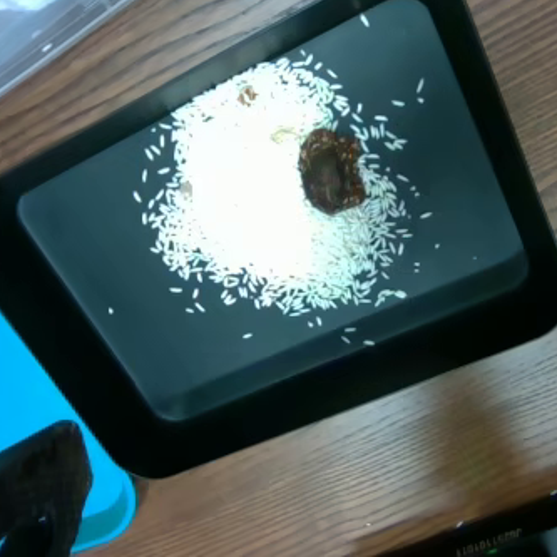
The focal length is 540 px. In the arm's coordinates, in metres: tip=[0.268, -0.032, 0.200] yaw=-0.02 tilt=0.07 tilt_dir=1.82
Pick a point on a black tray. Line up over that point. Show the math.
Black tray: pixel (184, 392)
Spot straight below the gripper: (354, 186)
Offset right in the picture ~ -0.106 m
Offset up in the picture ~ -0.135 m
Picture right, in the arm's axes = (cos(yaw), sin(yaw)) = (cos(-0.02), sin(-0.02)) = (1.000, -0.020)
Picture up, in the arm's axes = (-sin(yaw), cos(yaw)) = (0.020, 1.000)
Move = offset right * picture right + offset up * picture up = -0.106 * (1.000, -0.020) + (-0.135) * (0.020, 1.000) = (-0.109, -0.133) m
New position = tip + move = (0.268, -0.032) + (-0.109, -0.133) = (0.159, -0.165) m
Length of the move = sqrt((-0.109)**2 + (-0.133)**2) = 0.172 m
Lined up before moving (within 0.02 m)? 0.172 >= 0.02, so no
